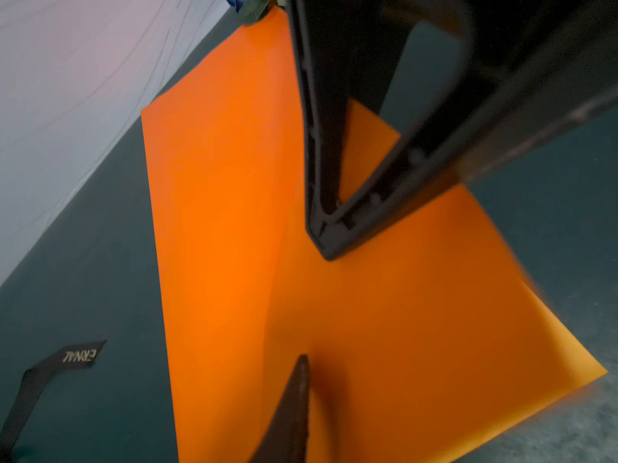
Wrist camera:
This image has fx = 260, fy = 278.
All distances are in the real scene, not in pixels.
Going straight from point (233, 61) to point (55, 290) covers 0.402 metres.
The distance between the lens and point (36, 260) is 0.468 metres.
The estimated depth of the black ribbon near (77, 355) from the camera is 0.326 metres.
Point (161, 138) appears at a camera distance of 0.411 metres.
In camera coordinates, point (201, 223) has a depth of 0.294 metres.
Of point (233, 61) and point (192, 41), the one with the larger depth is point (192, 41).
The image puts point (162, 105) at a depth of 0.452 metres.
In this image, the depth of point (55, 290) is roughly 0.402 metres.
